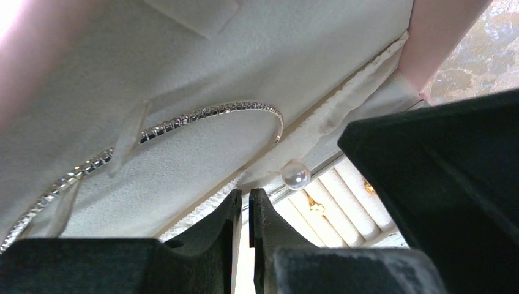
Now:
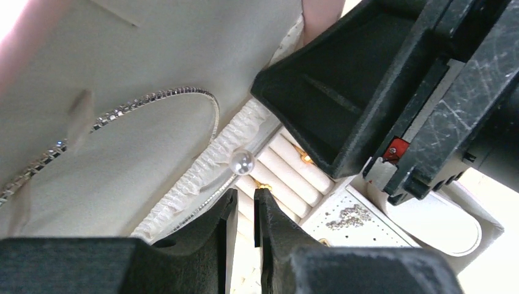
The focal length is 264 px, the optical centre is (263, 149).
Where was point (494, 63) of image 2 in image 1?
out of view
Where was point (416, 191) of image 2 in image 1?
moved
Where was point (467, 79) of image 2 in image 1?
out of view
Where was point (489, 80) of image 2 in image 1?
out of view
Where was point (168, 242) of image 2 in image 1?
on the gripper
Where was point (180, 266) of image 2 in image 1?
on the gripper
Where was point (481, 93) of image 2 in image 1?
out of view
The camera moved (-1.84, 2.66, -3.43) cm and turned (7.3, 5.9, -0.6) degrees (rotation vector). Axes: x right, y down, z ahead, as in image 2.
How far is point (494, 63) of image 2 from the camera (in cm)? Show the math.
In image 1: out of view, so can't triangulate
Depth ≈ 6.4 cm
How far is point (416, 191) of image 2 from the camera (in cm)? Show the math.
In image 1: it moved, so can't triangulate
Depth ≈ 8.1 cm
